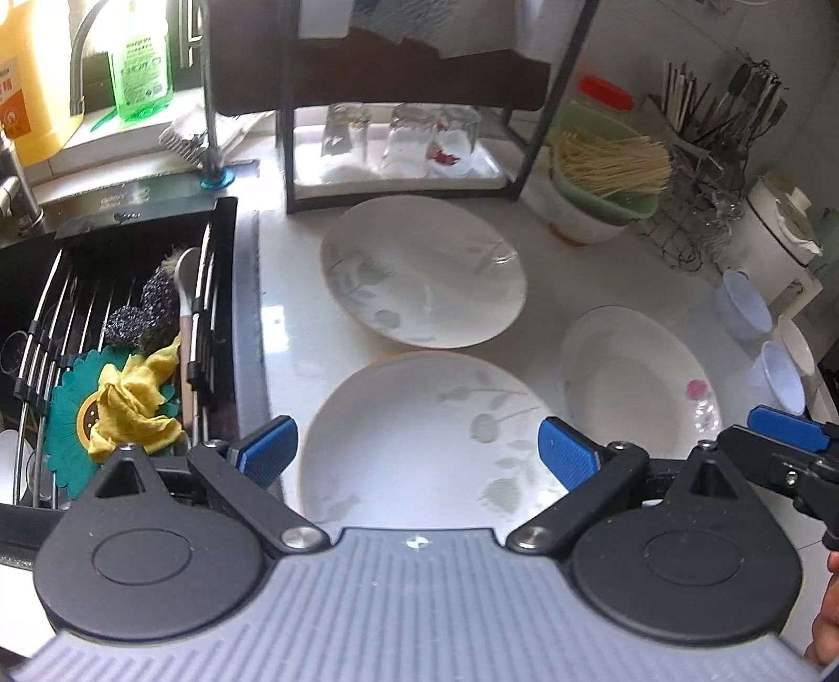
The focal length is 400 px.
Q1. Moving the dish rack at <100, 270> horizontally to reach the small white bowl at <744, 316>: right or left?
A1. Right.

Q2. Compared to the plate at <420, 270>, does the small white bowl at <744, 316> lie to the left or the right in this wrist-camera image?
A2. Right.

Q3. Does the plate at <420, 270> measure more than 40 cm in width? (yes/no)
A3. No.

